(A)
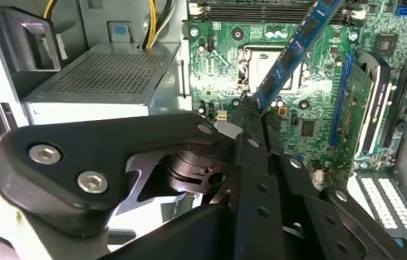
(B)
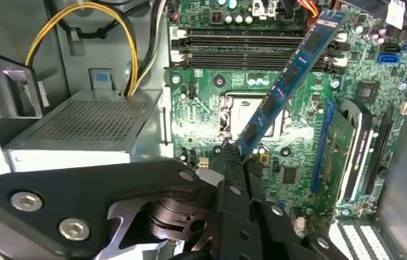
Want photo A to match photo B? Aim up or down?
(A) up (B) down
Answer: (A)
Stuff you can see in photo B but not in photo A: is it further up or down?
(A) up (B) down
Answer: (A)
